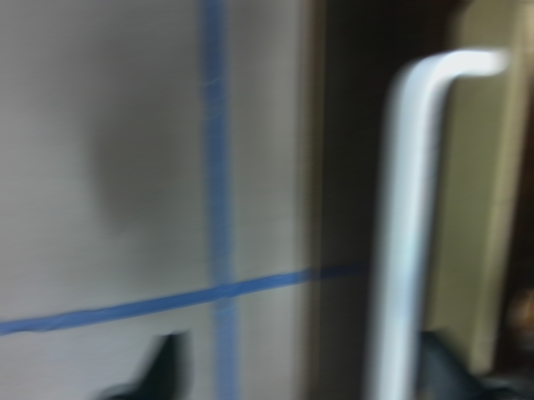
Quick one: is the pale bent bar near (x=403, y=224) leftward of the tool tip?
No.

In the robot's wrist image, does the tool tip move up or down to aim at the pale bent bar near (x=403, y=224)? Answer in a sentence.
It has to go up to point at the pale bent bar near (x=403, y=224).

